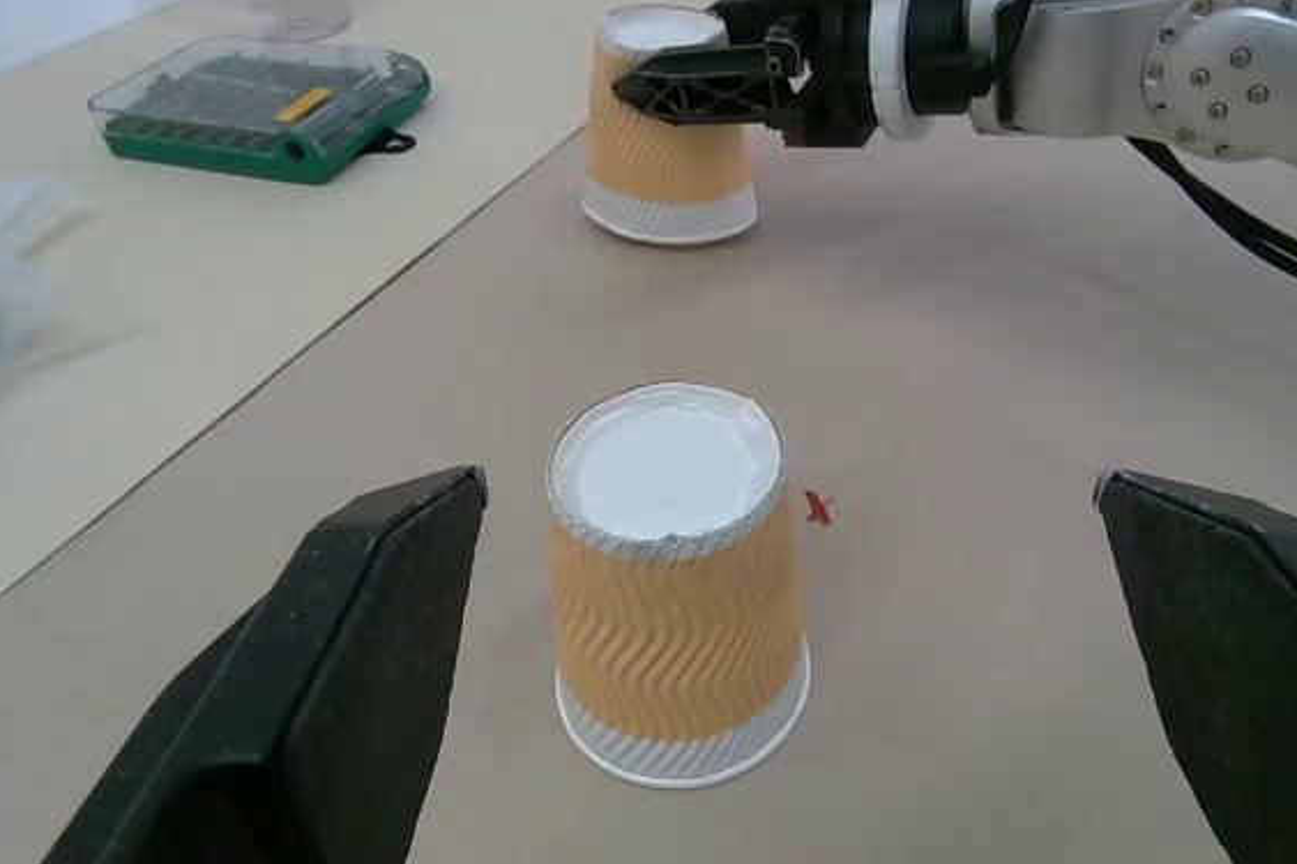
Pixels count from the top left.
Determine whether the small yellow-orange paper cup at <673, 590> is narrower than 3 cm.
No

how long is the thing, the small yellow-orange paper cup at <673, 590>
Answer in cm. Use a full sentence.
From one end to the other, the small yellow-orange paper cup at <673, 590> is roughly 9.9 cm.

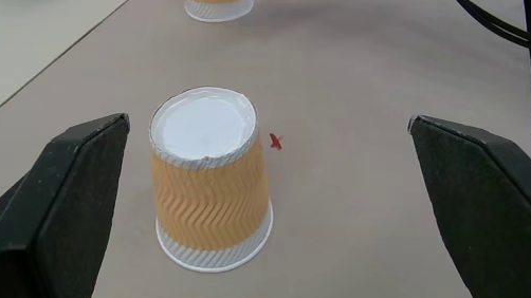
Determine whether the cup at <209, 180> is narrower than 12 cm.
Yes

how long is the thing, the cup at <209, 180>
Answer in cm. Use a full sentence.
From one end to the other, the cup at <209, 180> is roughly 10.1 cm.

